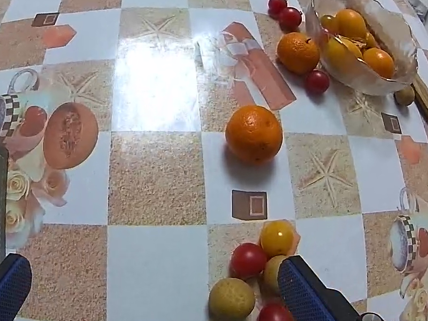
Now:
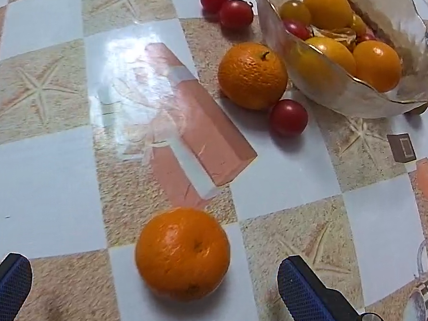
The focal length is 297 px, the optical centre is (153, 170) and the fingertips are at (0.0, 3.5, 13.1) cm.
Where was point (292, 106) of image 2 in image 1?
[321, 74]
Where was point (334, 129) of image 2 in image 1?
[346, 98]
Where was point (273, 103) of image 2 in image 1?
[309, 71]
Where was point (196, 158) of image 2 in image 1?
[260, 92]
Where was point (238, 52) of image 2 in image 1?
[291, 36]
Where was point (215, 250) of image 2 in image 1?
[276, 129]
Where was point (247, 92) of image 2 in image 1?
[295, 58]
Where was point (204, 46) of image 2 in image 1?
[268, 32]
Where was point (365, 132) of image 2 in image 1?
[365, 106]
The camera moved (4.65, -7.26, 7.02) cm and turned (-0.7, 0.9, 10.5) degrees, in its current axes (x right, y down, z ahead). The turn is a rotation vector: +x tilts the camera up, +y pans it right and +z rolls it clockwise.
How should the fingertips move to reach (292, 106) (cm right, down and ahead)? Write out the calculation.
Match in image 1: (321, 74)
Lens distortion: too large to triangulate
Depth ≈ 13.7 cm
Right of the camera ≈ 7.1 cm
Down from the camera ≈ -3.3 cm
Offset = (right, down, depth) - fingertips = (7.1, -3.3, 13.7) - (0.0, 3.5, 13.1) = (7.1, -6.8, 0.6) cm
If I closed now, would that point be between the fingertips? no
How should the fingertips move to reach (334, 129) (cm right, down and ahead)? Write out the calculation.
Match in image 1: (346, 98)
Lens distortion: too large to triangulate
Depth ≈ 15.0 cm
Right of the camera ≈ 10.7 cm
Down from the camera ≈ -2.5 cm
Offset = (right, down, depth) - fingertips = (10.7, -2.5, 15.0) - (0.0, 3.5, 13.1) = (10.7, -6.0, 1.9) cm
If I closed now, would that point be between the fingertips? no
